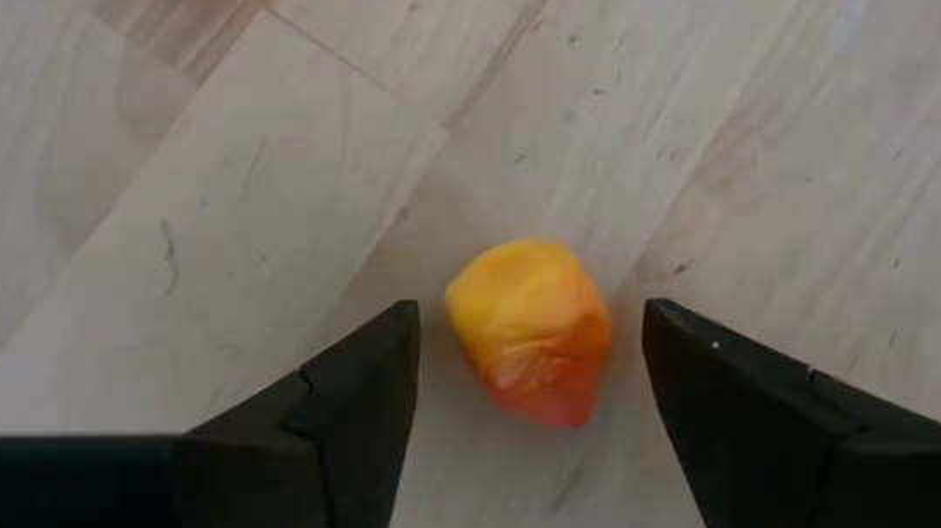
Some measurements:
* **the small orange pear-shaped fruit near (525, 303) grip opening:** 2.4 centimeters
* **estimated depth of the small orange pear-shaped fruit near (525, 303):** 9.3 centimeters
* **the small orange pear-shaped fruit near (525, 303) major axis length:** 3.6 centimeters
